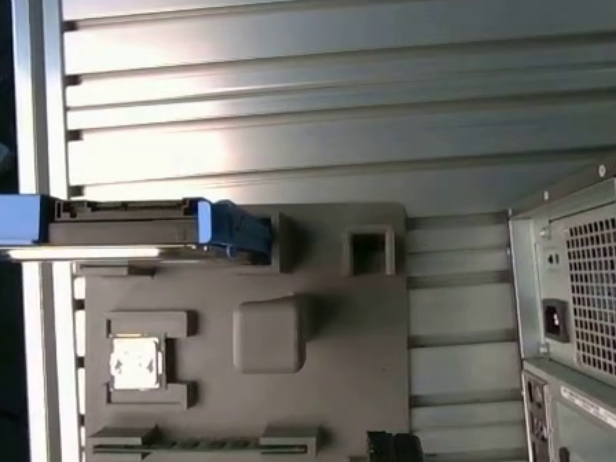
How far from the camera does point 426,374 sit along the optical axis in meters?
0.36

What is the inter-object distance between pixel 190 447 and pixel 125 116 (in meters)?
0.23

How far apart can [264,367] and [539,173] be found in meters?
0.24

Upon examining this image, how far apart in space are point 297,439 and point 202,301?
0.11 m

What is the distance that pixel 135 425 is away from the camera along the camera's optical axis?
367 millimetres

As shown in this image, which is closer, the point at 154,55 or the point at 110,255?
the point at 110,255

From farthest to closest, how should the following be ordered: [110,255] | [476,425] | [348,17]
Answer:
[348,17], [476,425], [110,255]

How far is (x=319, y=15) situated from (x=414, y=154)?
11.8 centimetres

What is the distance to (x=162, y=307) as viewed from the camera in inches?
14.65

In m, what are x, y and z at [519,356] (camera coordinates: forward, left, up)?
(0.349, -0.140, -0.084)

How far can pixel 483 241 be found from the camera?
1.176ft

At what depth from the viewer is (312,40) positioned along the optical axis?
38.2 centimetres

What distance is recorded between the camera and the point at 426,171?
367 millimetres

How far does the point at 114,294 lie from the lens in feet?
1.24

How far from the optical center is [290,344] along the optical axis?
22.3cm

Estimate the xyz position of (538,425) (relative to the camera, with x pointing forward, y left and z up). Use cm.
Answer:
(31.7, -14.0, -11.9)

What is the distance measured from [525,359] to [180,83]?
30.0 centimetres

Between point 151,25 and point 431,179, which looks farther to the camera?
point 151,25

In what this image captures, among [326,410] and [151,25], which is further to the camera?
[151,25]

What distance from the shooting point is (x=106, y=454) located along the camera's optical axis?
347 millimetres

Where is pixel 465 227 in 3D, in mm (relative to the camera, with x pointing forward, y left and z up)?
(361, -106, 2)

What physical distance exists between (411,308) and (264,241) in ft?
0.37

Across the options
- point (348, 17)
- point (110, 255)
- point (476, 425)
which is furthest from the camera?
point (348, 17)
